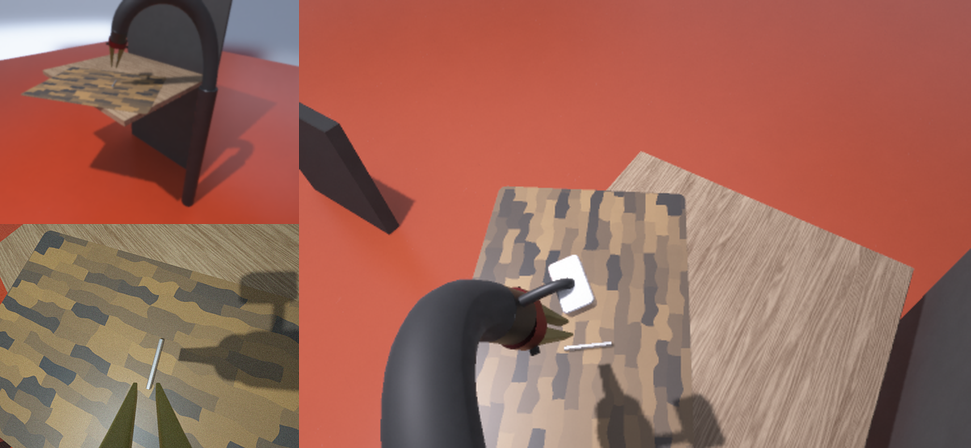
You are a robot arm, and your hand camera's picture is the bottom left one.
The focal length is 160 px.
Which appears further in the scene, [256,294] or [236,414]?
[256,294]

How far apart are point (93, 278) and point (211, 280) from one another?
229 millimetres

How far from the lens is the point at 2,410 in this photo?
0.982ft

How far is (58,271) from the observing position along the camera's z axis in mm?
349

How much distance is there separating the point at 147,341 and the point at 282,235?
292 millimetres

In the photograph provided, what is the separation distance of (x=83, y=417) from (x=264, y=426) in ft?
0.888

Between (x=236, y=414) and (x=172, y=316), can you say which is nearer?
(x=236, y=414)

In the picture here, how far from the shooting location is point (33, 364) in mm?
309

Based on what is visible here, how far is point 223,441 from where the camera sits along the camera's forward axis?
225mm

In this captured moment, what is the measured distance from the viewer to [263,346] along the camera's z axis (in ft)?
0.795

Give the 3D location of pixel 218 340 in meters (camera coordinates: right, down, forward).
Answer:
(0.110, 0.006, 0.256)

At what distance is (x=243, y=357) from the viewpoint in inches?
9.61

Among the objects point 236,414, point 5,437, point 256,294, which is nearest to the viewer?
point 236,414

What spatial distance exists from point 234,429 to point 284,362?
0.398ft

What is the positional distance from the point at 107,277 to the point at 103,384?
0.205 metres

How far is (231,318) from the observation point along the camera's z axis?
0.260 meters

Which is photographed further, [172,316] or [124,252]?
[124,252]

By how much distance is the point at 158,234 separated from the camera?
1.061 ft

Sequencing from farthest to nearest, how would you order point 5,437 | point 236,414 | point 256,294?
1. point 5,437
2. point 256,294
3. point 236,414

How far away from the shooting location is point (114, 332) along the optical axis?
292 mm

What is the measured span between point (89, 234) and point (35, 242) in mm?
141

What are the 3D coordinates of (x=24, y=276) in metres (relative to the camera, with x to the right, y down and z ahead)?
(-0.283, -0.133, 0.364)

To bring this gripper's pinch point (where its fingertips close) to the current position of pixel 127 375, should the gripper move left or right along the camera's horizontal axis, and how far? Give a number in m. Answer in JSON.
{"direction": "left", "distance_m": 0.035}

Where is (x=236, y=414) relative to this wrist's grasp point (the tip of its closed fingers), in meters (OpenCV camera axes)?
(0.127, 0.058, 0.070)

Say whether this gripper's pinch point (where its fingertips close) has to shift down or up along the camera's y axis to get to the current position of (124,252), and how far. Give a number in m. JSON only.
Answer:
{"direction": "up", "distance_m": 0.221}

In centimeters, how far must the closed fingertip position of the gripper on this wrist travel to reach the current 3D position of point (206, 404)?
12.8

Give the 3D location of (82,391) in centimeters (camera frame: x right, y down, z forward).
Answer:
(-11.6, 9.6, 27.9)
